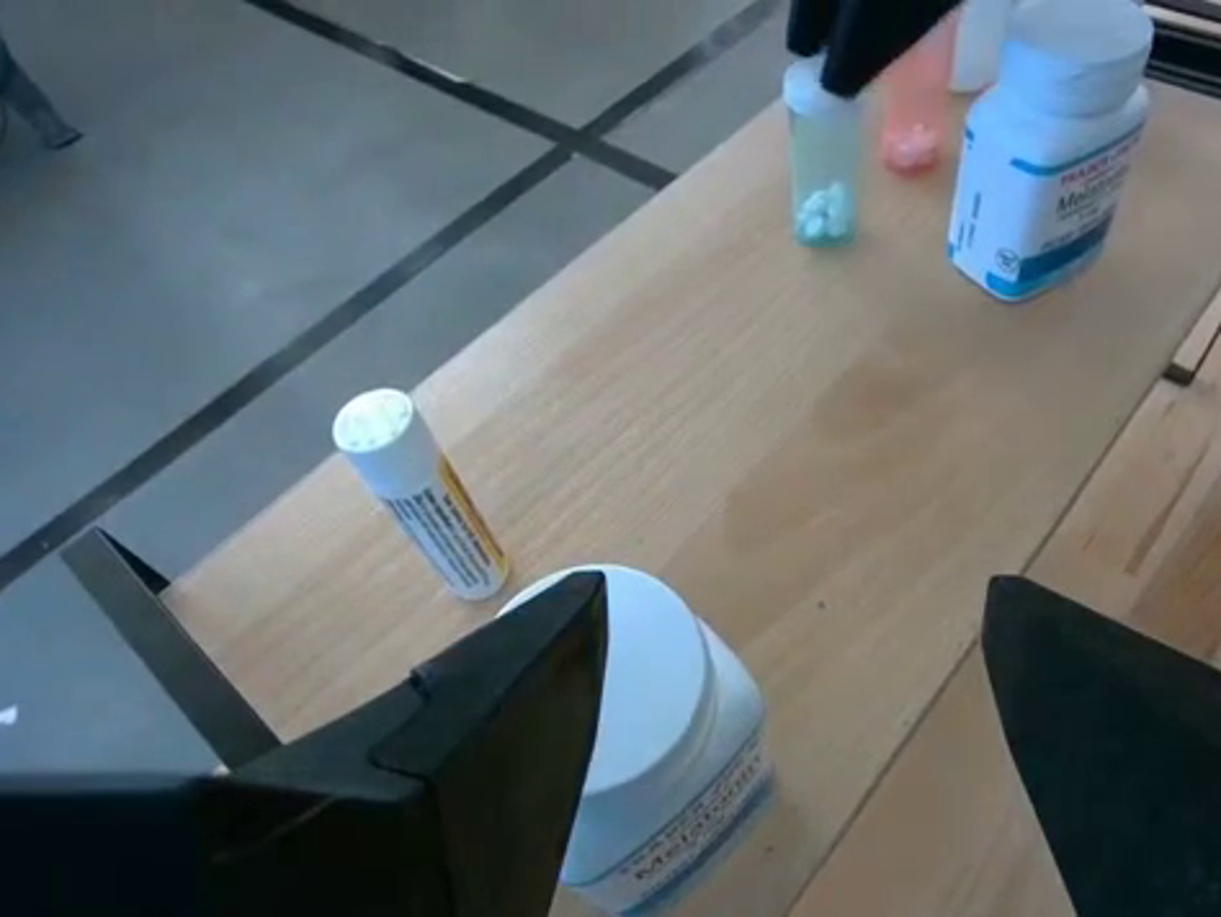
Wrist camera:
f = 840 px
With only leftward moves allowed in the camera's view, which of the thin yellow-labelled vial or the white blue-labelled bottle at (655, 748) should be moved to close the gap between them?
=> the white blue-labelled bottle
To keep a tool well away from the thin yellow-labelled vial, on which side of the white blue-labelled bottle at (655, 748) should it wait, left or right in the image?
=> right
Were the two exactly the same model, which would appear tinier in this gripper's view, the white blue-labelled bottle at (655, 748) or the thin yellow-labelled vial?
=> the thin yellow-labelled vial
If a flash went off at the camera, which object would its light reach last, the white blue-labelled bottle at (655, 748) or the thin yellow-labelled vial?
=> the thin yellow-labelled vial
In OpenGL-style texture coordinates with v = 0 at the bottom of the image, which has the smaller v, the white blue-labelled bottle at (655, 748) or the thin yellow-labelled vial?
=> the white blue-labelled bottle
